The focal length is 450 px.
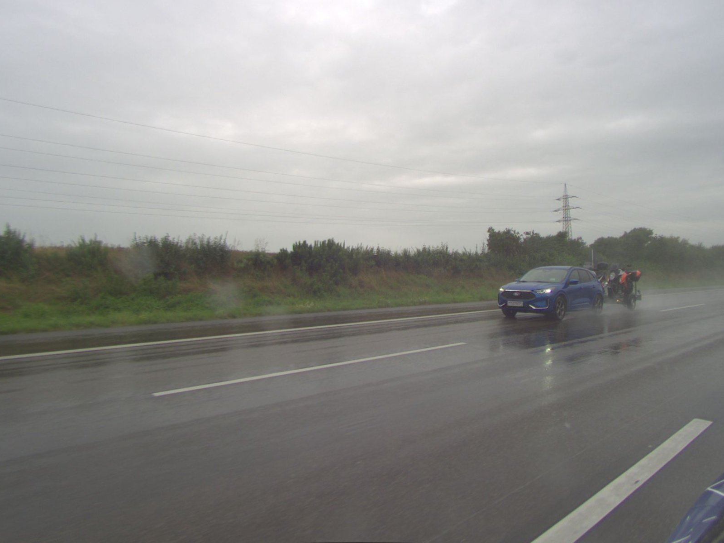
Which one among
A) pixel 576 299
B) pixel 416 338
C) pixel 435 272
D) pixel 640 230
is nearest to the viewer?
pixel 416 338

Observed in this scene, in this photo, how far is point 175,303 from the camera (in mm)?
15309

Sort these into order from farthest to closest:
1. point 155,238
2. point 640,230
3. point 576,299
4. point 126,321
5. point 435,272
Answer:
point 640,230 > point 435,272 > point 155,238 > point 576,299 > point 126,321

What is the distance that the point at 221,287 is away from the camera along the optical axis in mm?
17744

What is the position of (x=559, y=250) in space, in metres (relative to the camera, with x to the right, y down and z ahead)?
(17.00, -1.76, 38.74)

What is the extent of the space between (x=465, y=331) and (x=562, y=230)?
34.8m

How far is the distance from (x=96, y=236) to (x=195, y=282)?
370 cm

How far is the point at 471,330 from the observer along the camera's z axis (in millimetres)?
10826

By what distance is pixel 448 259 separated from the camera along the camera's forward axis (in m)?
28.6

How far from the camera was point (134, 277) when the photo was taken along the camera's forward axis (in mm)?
16530

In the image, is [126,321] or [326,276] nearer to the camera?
[126,321]

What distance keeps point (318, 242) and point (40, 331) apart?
14.3 m

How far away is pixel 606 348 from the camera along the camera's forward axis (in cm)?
846

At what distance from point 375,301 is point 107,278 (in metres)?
10.3

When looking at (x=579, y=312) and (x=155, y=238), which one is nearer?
(x=579, y=312)

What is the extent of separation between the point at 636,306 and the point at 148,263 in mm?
17701

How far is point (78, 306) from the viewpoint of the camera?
44.8 ft

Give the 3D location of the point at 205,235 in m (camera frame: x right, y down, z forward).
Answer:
(-7.02, -1.56, 20.12)

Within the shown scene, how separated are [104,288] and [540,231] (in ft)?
114

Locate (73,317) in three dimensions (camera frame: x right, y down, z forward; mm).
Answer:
(-8021, 1242, 12459)

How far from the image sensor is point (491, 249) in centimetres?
3274

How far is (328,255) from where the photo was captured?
22317 millimetres

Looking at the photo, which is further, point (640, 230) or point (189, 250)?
point (640, 230)
